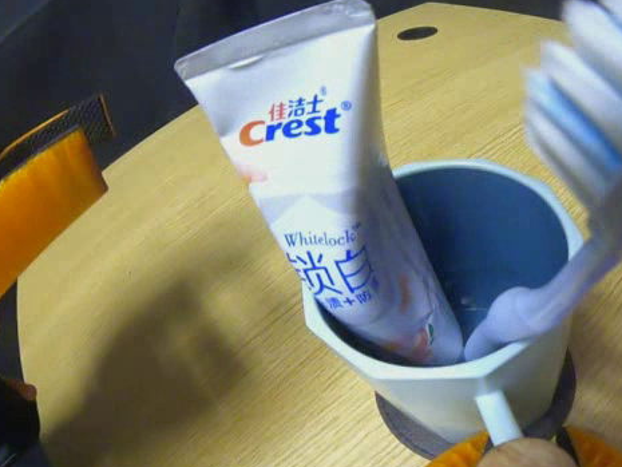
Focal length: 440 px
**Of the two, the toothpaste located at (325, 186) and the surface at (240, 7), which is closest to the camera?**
the toothpaste located at (325, 186)

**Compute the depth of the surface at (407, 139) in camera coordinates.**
approx. 14.9 inches

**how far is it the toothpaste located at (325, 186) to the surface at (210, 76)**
approx. 1.6 inches

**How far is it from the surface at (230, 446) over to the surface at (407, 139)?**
approx. 12.5 inches

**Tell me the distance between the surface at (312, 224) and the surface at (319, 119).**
approx. 1.1 inches

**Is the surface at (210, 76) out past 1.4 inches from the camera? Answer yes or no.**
yes

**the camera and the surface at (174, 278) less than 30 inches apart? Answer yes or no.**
yes

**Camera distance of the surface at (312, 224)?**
approx. 4.0 inches

